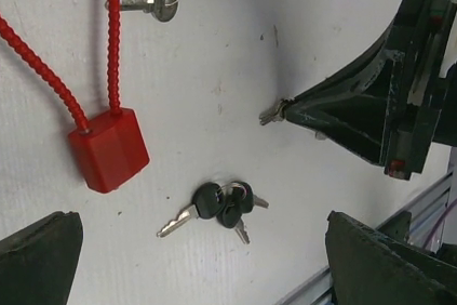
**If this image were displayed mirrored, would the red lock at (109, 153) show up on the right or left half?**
right

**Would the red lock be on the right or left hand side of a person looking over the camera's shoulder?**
left

